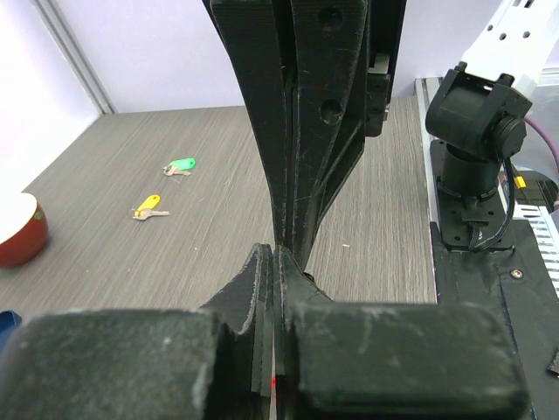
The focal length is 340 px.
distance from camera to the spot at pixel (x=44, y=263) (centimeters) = 48.1
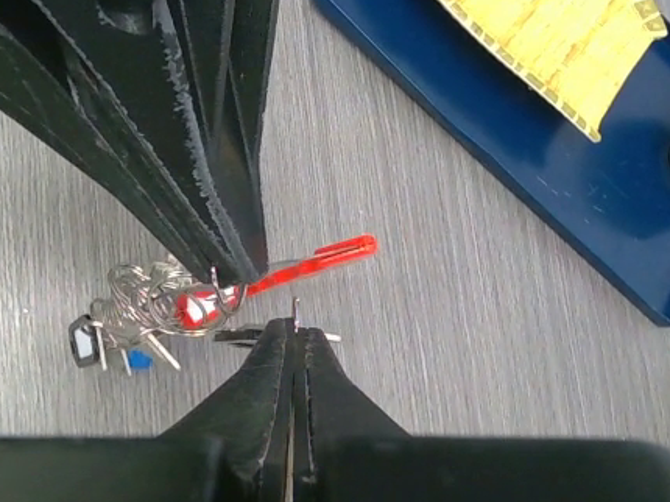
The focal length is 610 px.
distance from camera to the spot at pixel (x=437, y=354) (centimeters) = 38.2
